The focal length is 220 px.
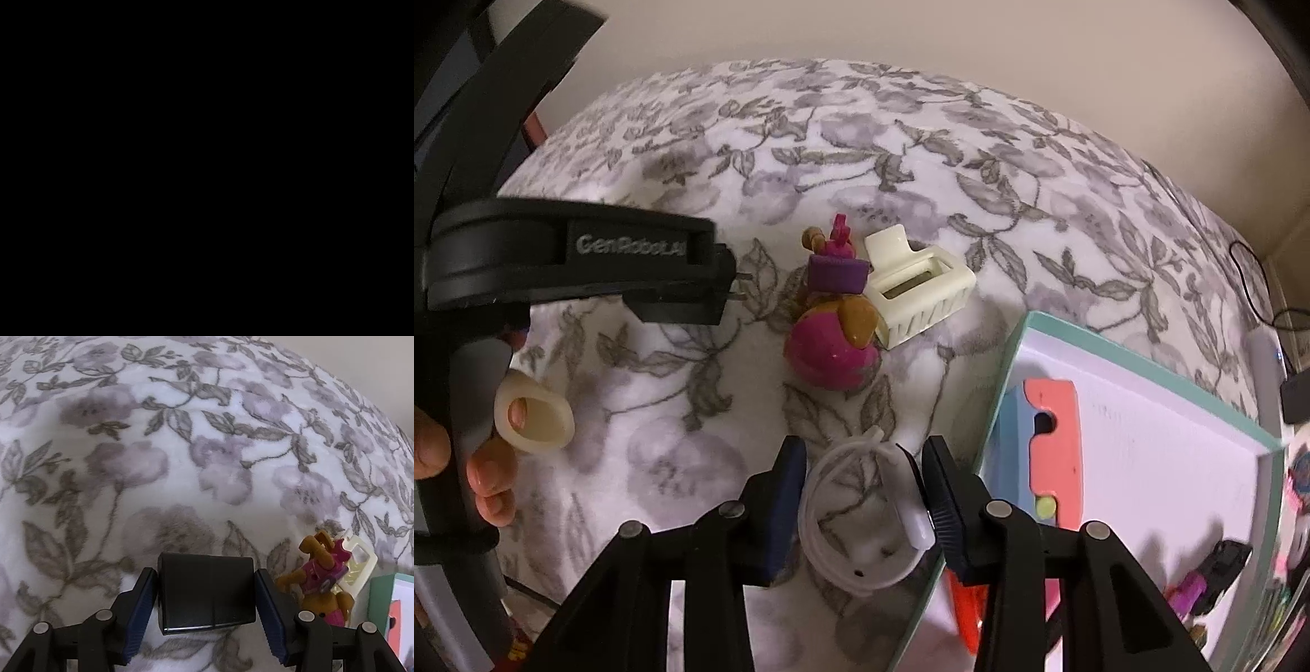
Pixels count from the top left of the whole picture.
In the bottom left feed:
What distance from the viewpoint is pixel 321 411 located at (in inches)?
9.53

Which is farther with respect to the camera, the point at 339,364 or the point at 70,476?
the point at 339,364

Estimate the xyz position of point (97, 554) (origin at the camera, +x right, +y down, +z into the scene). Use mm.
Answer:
(-72, 33, 132)

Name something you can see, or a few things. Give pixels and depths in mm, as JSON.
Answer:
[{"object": "clip", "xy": [358, 556], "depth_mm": 150}, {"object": "floral bedspread", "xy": [126, 439], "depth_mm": 169}, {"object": "toy dog", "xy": [322, 578], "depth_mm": 124}, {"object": "small black box", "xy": [206, 596], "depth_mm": 101}]

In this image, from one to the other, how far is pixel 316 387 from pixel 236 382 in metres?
0.137

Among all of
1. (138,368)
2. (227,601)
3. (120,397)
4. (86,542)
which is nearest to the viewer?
(227,601)

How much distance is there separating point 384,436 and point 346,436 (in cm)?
12.3

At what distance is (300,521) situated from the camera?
174 mm

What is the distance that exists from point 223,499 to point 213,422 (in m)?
0.076

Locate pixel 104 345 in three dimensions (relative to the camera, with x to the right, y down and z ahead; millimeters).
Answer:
(-133, -214, 219)

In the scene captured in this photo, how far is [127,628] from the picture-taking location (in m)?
0.064

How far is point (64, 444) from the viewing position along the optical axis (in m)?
0.155

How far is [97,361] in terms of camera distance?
203 mm

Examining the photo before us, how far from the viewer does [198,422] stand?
189 millimetres

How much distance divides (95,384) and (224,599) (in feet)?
0.749

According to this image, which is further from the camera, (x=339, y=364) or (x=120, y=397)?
(x=339, y=364)

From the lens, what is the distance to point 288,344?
0.974 ft

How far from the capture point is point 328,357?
0.962ft
